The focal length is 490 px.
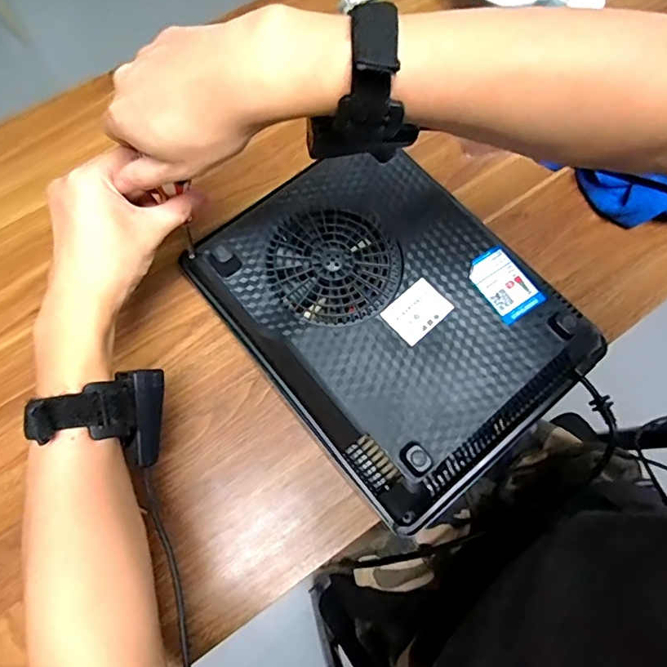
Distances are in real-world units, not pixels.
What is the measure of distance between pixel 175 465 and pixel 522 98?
38.8cm

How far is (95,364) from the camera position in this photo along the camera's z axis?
0.295 m

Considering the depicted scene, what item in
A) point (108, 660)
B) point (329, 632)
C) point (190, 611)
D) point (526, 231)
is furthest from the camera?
point (329, 632)

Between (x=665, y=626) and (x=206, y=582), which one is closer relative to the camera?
(x=665, y=626)

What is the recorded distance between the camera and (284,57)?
9.47 inches

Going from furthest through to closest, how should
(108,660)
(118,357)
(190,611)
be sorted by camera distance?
(118,357) → (190,611) → (108,660)

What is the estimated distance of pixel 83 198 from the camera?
0.996 ft

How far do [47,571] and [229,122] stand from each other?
258 mm

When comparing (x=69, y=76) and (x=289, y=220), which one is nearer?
(x=289, y=220)

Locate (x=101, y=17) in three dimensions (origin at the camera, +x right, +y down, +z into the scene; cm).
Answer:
(-89.7, -122.3, 175.7)

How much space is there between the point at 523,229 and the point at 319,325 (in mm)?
266

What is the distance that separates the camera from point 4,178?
537 mm

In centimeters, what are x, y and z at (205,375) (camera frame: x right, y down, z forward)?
(-12.6, 4.0, 46.7)

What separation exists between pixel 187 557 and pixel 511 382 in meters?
0.319

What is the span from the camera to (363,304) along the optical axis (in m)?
0.453

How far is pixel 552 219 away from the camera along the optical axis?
55.3cm

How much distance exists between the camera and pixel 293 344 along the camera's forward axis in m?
0.432

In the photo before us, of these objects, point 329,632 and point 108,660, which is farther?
point 329,632

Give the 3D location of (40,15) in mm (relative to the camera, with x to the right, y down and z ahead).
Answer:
(-1092, -1187, 1672)

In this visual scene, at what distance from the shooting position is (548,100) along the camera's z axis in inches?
9.65

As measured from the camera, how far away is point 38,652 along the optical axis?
238mm

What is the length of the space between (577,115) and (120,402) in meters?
0.307

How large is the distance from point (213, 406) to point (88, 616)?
228 mm
